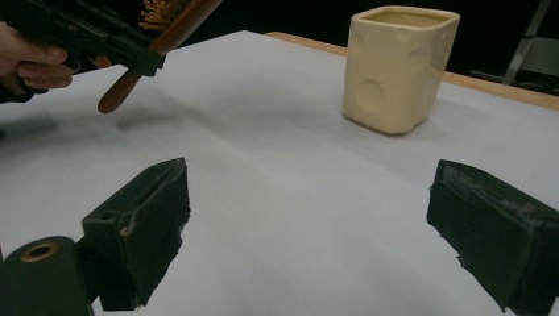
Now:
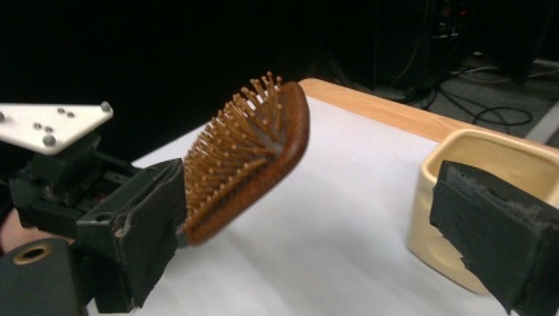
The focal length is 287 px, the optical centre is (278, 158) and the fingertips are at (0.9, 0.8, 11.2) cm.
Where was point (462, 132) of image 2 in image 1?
[387, 7]
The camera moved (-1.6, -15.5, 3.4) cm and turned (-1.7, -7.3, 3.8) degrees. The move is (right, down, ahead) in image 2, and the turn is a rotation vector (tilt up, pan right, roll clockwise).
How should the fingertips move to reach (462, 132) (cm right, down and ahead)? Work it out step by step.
Same point in image 1: (387, 7)
Lens distortion: small
With the camera's turn undone = (387, 7) rotated by (1.7, 7.3, -3.8) degrees = (422, -22)
Shift in y = -22 − 132 = -154 px
Pixels from centre = -22 − 158 = -180 px
Depth = (focal length × move down − pixels from centre × move ahead) / shift = (287 × (-15.5) − (-180) × 3.4) / (-154) = (-4448.5 − (-612)) / (-154) = -3836.5 / (-154) = 24.9 cm
Right of the camera = (x − centre x) × depth / focal length = (462 − 278) × 24.9 / 287 = 16.0 cm
Down from the camera = (y − centre y) × depth / focal length = (132 − 158) × 24.9 / 287 = -2.3 cm
Offset = (right, down, depth) − fingertips = (16.0, -2.3, 24.9) − (0.9, 0.8, 11.2) = (15.1, -3.1, 13.7) cm
Between the fingers? no
